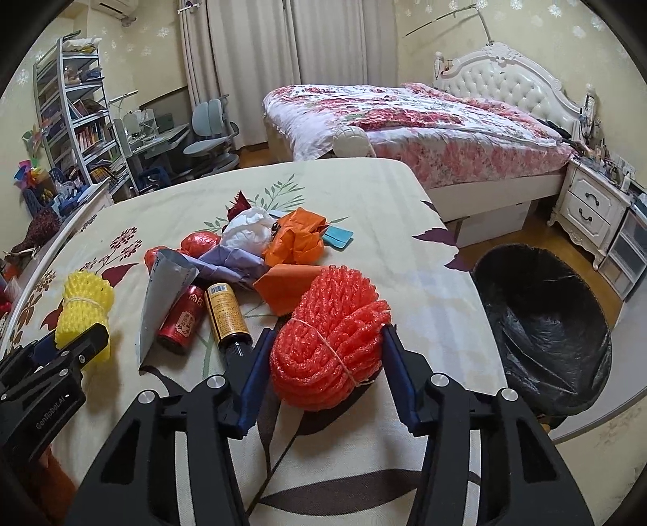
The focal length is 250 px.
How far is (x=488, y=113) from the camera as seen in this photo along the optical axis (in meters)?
1.074

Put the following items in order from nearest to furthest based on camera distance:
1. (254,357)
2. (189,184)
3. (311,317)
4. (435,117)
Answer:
(254,357) → (311,317) → (189,184) → (435,117)

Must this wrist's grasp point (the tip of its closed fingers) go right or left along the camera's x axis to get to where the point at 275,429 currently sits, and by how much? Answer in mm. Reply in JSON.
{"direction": "left", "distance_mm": 30}

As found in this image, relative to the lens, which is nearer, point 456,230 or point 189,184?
point 189,184

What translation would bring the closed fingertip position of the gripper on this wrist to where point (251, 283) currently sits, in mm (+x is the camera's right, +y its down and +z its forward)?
(-58, -28, 53)

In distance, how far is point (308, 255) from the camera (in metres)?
0.180

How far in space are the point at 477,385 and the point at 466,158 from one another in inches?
33.25

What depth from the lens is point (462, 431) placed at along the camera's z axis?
50mm

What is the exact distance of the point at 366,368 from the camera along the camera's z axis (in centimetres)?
10.3

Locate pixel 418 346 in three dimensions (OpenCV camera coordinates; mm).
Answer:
(60, 49, 151)

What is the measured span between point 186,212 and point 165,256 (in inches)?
8.43

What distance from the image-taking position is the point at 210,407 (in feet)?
0.200

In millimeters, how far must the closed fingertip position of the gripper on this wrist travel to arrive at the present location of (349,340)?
29

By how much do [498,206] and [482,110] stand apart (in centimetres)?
84.5

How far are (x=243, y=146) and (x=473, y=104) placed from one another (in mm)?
2479

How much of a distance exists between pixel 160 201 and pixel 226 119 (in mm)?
2333

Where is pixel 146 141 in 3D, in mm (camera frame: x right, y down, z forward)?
(-1659, -1198, 1593)

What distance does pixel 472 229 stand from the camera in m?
1.060

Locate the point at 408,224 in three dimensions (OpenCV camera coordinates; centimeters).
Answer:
(8.5, -4.9, 24.4)

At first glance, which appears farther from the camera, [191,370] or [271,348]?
[191,370]

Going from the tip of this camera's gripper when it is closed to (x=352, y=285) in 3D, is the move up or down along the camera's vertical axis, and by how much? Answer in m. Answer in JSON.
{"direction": "up", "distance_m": 0.030}

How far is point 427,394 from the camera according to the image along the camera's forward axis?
0.070 metres

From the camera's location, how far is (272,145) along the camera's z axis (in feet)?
6.474

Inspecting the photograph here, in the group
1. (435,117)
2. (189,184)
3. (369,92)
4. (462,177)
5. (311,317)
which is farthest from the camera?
(369,92)

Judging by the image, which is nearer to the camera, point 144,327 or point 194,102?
point 144,327

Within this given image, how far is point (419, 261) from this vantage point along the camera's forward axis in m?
0.206

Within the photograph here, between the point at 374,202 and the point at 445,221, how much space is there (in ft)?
2.528
